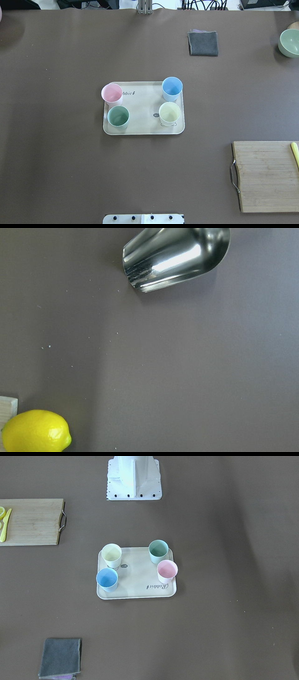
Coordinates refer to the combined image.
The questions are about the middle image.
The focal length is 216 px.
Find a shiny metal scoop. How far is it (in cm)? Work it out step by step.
Location: (172, 256)
Endpoints: (122, 260), (221, 260)
Size in the image = 221 − 122 = 99 px
Real size ≈ 13.5 cm
Depth = focal length × real size ÷ size in the image = 216 × 13.5 ÷ 99 = 29.5 cm
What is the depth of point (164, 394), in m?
0.34
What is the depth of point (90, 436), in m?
0.34
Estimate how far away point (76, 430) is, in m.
0.34
